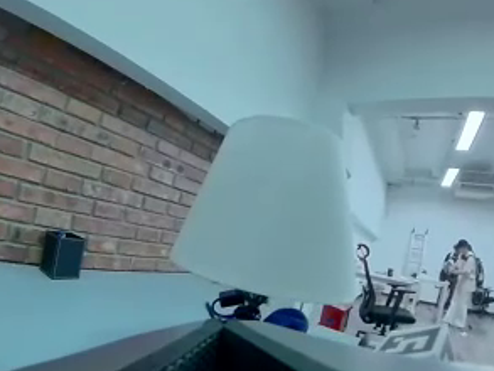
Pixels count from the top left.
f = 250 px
(1) At which pixel can you see the shade, and how far away, in cm?
Solution: (x=263, y=204), 22.0 cm
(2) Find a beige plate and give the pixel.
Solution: No beige plate in view, so I can't say.
